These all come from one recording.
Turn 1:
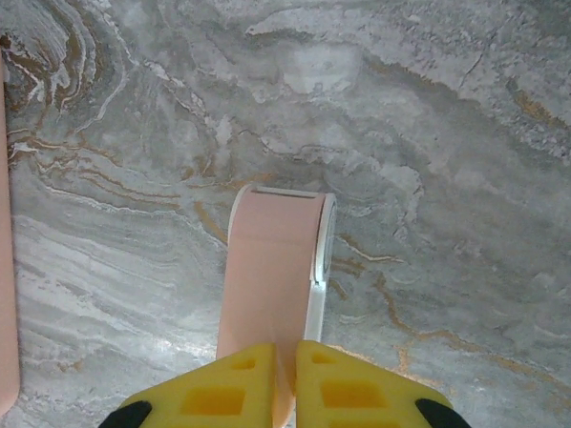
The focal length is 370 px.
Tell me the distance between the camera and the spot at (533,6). ~10.5 cm.
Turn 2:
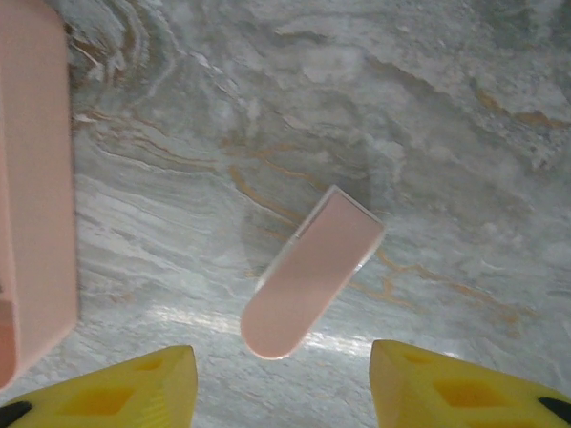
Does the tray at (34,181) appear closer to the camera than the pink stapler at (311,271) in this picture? No.
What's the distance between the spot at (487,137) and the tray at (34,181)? ~18.5 cm.
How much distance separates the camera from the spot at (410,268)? ~16.0 cm.
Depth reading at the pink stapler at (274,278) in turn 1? ~9.5 cm.
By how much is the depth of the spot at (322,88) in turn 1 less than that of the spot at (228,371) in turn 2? 6.4 cm.
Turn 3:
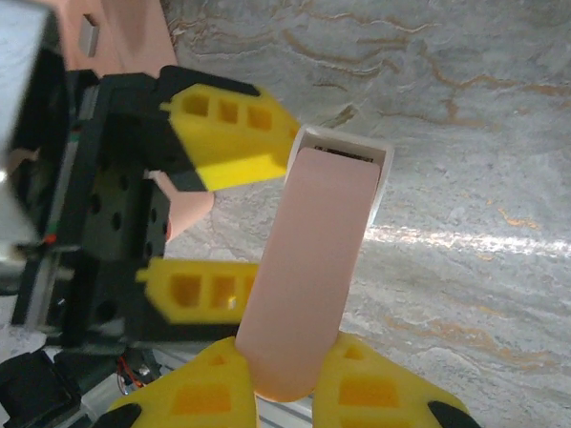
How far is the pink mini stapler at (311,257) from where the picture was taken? ~8.6 cm.
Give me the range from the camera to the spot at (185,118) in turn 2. ~16.9 cm.
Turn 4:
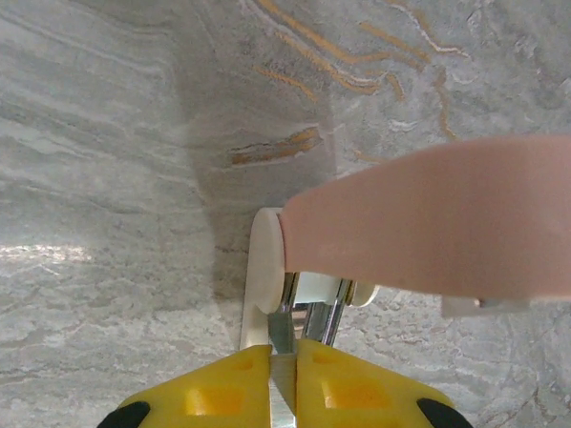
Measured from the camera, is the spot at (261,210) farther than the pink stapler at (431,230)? Yes.
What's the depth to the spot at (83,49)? ~7.7 cm.
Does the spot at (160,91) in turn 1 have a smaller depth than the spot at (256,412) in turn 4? No.
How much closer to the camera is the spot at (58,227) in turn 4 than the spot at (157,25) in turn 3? 12.8 cm.
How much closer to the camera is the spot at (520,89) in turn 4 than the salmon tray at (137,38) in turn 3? 8.9 cm.
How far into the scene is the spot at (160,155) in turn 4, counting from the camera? ~8.9 cm.
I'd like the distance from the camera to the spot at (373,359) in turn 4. ~13.7 cm.
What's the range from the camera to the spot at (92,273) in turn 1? ~14.4 cm.
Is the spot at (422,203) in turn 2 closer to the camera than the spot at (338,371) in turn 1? No.
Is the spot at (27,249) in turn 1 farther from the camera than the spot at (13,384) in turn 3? No.
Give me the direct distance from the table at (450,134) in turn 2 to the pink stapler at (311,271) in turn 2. ~8.0 cm.
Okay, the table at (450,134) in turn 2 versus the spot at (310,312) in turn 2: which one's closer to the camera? The spot at (310,312) in turn 2.
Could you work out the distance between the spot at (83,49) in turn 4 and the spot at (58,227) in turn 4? ~4.1 cm.
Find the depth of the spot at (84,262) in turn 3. ~12.1 cm.
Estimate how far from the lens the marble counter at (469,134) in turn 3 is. ~15.0 cm.
